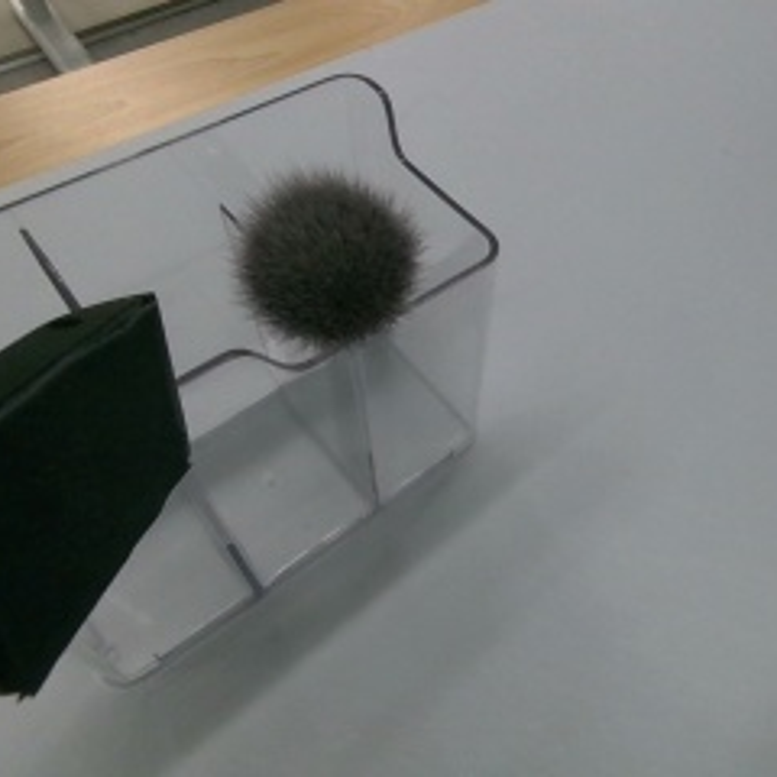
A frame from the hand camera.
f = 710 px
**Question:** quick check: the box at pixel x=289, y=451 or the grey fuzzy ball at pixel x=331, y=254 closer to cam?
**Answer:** The grey fuzzy ball.

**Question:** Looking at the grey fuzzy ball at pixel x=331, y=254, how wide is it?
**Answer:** Approx. 27 mm.

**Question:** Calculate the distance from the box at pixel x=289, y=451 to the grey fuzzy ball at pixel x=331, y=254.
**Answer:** Approx. 86 mm.

